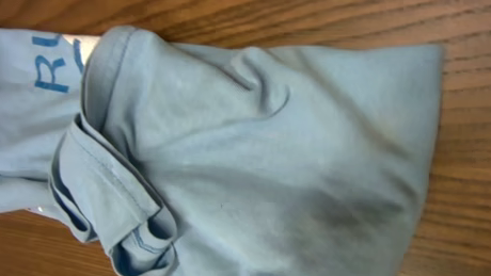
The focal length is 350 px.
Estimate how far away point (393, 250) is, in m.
0.20
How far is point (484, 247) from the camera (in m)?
0.19
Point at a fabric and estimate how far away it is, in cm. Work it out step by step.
Position in the image: (237, 172)
Opposite edges: (37, 183), (421, 207)
Apparent span = √((421 − 37)² + (207 − 183)²) = 385 px
Actual span ≈ 25.6 cm
Distance = focal length × actual span ÷ apparent span = 350 × 25.6 ÷ 385 = 23.3 cm
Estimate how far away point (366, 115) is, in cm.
19.1
